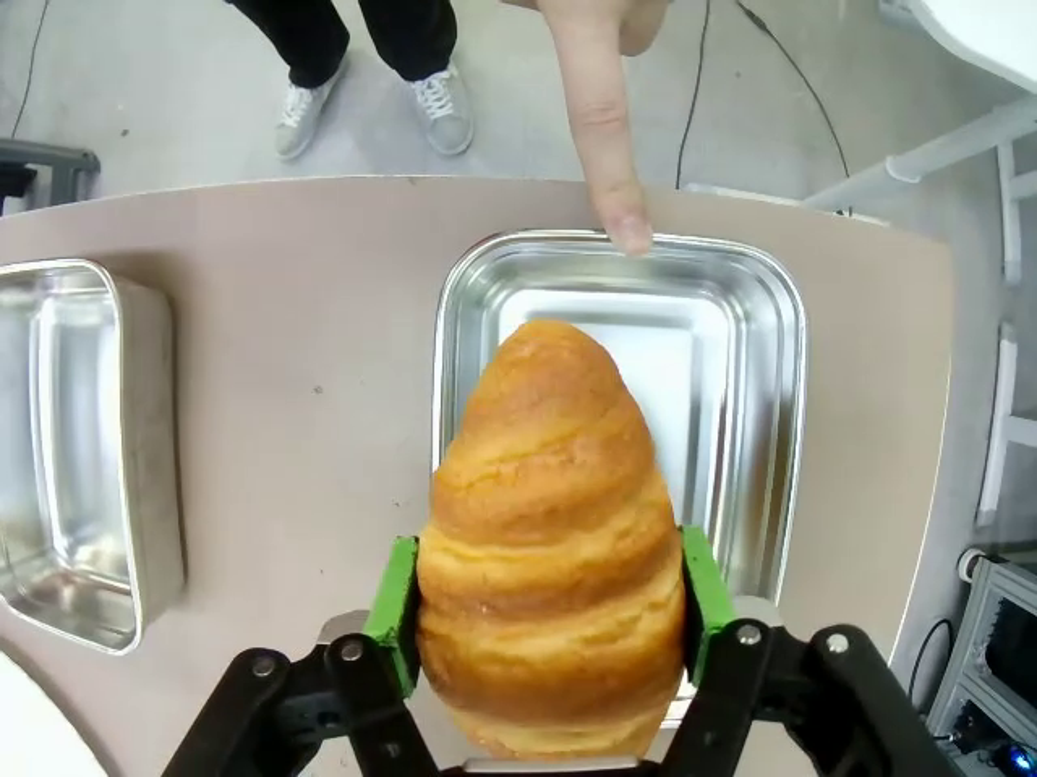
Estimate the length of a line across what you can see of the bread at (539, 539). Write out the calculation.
Physical span ≈ 5.8 cm
Edge pixels: (420, 539), (678, 539)
Span in pixels = 678 - 420 = 258 px
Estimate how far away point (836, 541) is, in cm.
24.7
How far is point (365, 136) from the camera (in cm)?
107.9
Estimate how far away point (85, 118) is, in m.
1.11
